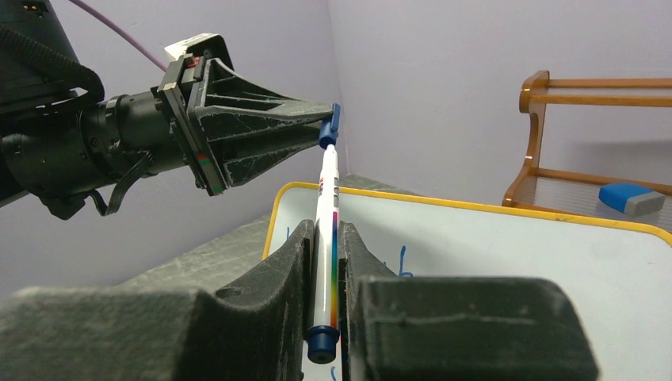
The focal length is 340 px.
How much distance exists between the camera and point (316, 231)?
0.461ft

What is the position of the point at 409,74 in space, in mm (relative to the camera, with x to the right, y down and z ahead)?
(147, -252, 754)

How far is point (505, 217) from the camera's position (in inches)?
10.92

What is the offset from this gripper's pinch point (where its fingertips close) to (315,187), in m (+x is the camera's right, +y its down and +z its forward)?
(-0.024, -0.020, 0.221)

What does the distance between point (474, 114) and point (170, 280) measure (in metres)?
0.67

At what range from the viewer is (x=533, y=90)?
0.42 metres

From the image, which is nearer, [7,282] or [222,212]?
[7,282]

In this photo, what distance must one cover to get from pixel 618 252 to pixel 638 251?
0.036 feet

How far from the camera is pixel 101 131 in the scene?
0.22 m

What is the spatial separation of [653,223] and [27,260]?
92.4 cm

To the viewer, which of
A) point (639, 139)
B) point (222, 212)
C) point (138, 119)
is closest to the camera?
point (138, 119)

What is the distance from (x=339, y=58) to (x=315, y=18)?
11.4cm

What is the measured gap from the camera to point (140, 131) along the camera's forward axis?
22.2 centimetres

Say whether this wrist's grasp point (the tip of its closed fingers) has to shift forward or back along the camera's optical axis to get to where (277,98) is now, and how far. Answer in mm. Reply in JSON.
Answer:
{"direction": "forward", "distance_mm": 88}

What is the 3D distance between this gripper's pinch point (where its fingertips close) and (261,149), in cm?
9.9

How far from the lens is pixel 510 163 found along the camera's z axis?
25.55 inches

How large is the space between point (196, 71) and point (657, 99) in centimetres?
43.7

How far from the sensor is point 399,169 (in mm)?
883

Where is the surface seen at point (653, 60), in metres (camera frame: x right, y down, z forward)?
(0.411, -0.169, 0.450)

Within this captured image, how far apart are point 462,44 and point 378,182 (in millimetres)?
418

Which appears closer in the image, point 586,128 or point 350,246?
point 350,246

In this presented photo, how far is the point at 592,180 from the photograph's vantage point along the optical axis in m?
0.48

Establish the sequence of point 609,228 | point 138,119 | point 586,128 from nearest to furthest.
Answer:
point 138,119, point 609,228, point 586,128

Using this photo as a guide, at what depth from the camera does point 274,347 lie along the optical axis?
64 mm

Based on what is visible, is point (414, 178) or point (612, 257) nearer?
point (612, 257)

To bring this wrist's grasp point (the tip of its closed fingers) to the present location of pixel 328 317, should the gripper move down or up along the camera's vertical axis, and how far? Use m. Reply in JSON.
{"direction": "down", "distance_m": 0.019}

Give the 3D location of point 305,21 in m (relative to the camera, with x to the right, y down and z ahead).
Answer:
(-0.090, -0.406, 0.833)
